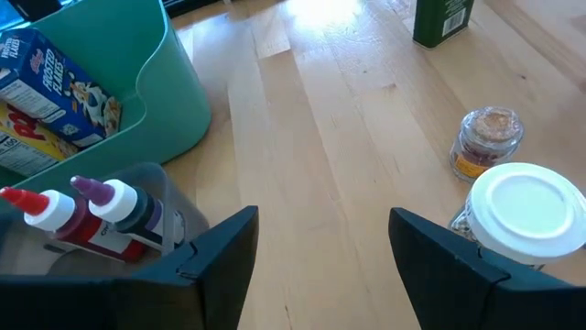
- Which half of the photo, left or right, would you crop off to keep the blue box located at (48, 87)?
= right
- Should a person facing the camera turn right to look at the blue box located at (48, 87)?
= yes
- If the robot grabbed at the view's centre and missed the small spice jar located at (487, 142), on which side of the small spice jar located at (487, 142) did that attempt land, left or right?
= left
